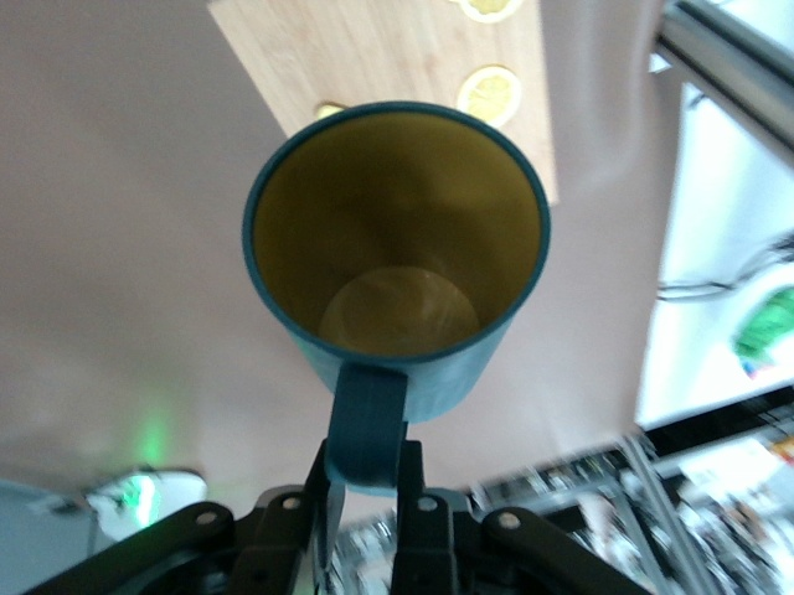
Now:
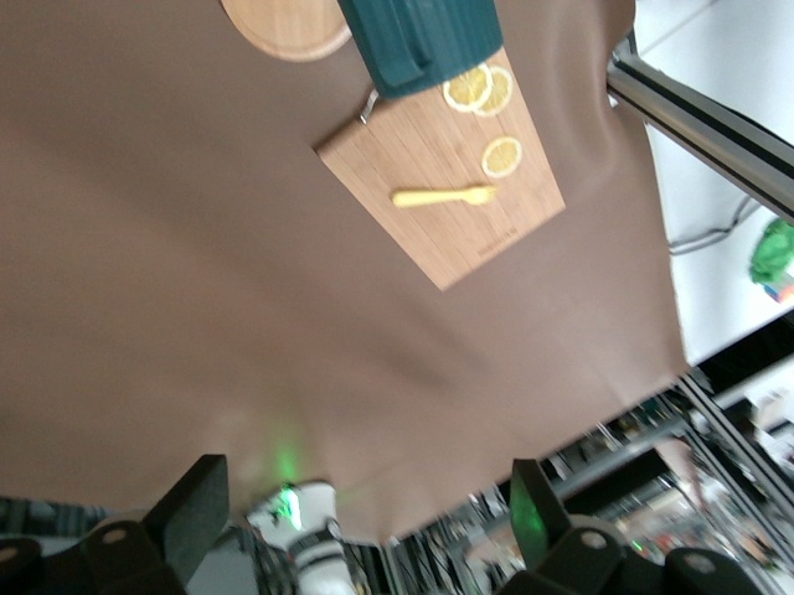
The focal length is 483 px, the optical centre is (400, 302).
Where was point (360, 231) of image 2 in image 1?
[268, 154]
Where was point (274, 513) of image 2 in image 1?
[119, 500]
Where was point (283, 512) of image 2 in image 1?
[130, 501]
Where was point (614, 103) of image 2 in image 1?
[658, 66]
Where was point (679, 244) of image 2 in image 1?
[670, 290]
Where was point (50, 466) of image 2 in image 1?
out of view
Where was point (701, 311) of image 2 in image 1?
[669, 372]
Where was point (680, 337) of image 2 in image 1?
[637, 395]
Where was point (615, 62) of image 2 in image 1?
[677, 3]
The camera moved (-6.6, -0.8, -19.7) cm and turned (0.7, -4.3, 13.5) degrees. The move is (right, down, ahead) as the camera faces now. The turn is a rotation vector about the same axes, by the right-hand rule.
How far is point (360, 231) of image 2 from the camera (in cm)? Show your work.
In image 1: (268, 154)
Lens distortion: small
Corrected for the turn = (268, 154) rotated by (-0.7, 4.3, -13.5) degrees = (277, 193)
Shift in x = 277 - 360 = -83 px
Pixels from centre = 277 - 400 = -123 px
Depth = (focal length * move right - pixels from centre * move ahead) / shift = (483 * (-6.6) - (-123) * (-19.7)) / (-83) = (-3187.8 - 2423.1) / (-83) = -5610.9 / (-83) = 67.6 cm
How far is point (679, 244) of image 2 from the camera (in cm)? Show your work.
In image 1: (670, 290)
Lens distortion: small
Corrected for the turn = (670, 290) rotated by (-0.7, 4.3, -13.5) degrees = (709, 226)
Shift in x = 709 - 679 = 30 px
Pixels from centre = 709 - 400 = 309 px
Depth = (focal length * move right - pixels from centre * move ahead) / shift = (483 * (-6.6) - 309 * (-19.7)) / 30 = (-3187.8 - (-6087.3)) / 30 = 2899.5 / 30 = 96.7 cm
